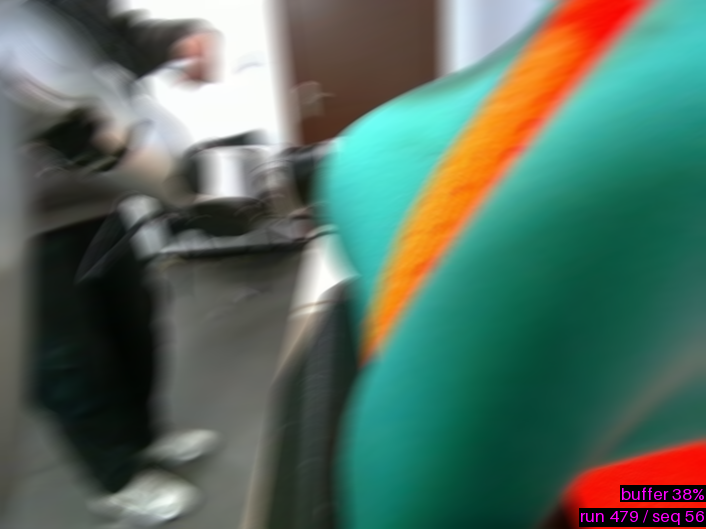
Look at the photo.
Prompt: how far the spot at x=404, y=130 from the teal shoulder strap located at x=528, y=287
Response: 0.036 m

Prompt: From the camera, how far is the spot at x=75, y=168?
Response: 0.299 m

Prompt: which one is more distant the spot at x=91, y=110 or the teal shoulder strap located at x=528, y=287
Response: the spot at x=91, y=110

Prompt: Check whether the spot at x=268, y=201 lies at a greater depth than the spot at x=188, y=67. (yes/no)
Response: no

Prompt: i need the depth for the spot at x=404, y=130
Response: 0.074 m

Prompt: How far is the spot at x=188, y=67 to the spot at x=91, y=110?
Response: 0.546 m

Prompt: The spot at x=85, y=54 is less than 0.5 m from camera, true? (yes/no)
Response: yes

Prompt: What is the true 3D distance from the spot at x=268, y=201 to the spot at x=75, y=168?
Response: 0.156 m

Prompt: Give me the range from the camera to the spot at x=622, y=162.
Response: 0.050 m

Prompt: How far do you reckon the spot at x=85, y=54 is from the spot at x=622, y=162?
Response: 0.321 m

